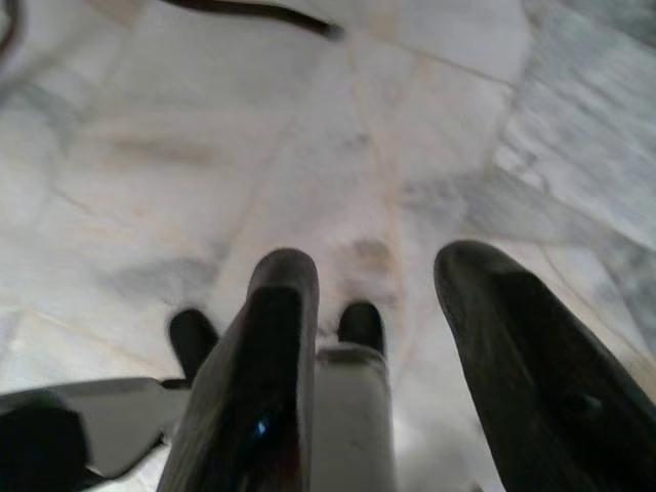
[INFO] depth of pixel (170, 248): 65.3 cm.
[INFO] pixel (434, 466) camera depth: 61.0 cm.
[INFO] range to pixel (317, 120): 66.4 cm.
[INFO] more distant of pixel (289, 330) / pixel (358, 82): Pixel (358, 82).
